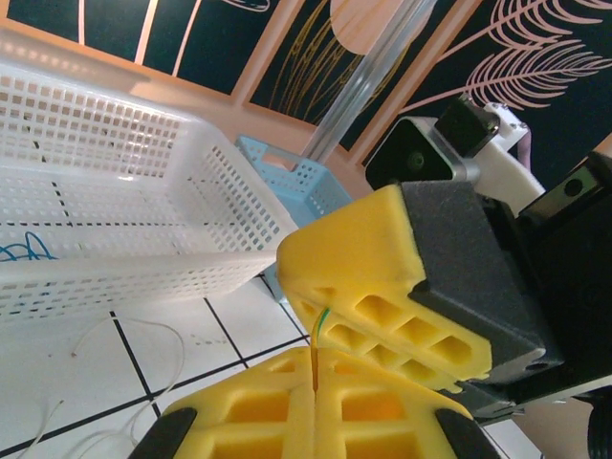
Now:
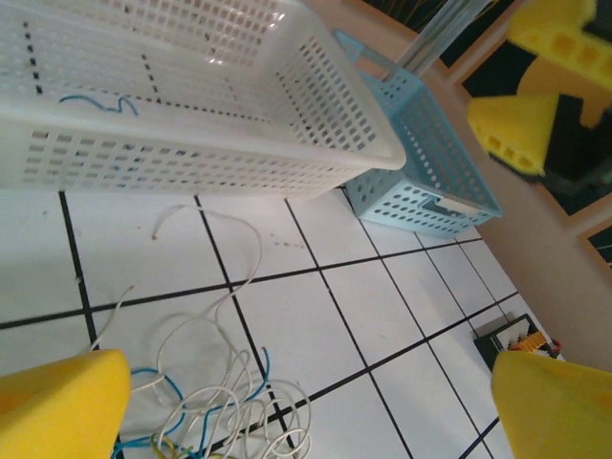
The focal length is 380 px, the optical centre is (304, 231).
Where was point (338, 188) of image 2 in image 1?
[257, 277]
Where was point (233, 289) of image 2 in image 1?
[154, 398]
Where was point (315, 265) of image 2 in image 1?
[238, 358]
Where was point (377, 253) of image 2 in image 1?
[301, 334]
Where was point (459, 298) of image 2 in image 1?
hidden
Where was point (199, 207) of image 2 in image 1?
[115, 322]
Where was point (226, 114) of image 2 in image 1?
[140, 224]
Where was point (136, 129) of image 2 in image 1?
[36, 273]
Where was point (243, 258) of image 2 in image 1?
[164, 365]
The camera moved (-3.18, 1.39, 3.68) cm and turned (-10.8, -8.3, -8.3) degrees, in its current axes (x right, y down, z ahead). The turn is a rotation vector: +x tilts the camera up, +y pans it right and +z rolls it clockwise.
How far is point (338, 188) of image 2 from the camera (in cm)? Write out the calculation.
In image 1: (257, 277)
Lens distortion: small
Without the rotation = (257, 277) rotated by (10.8, 8.3, 8.3) degrees = (311, 202)
Parallax in x = 311 − 338 = -27 px
Pixels from centre = 311 − 304 = 7 px
Depth = (focal length × move right − pixels from centre × move ahead) / parallax = (380 × (-3.18) − 7 × 3.68) / (-27) = (-1208.4 − 25.76) / (-27) = -1234.16 / (-27) = 45.7 cm
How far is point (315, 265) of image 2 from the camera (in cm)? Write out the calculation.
In image 1: (238, 358)
Lens distortion: small
Without the rotation = (238, 358) rotated by (10.8, 8.3, 8.3) degrees = (284, 275)
Parallax in x = 284 − 315 = -31 px
Pixels from centre = 284 − 304 = -20 px
Depth = (focal length × move right − pixels from centre × move ahead) / parallax = (380 × (-3.18) − (-20) × 3.68) / (-31) = (-1208.4 − (-73.6)) / (-31) = -1134.8 / (-31) = 36.6 cm
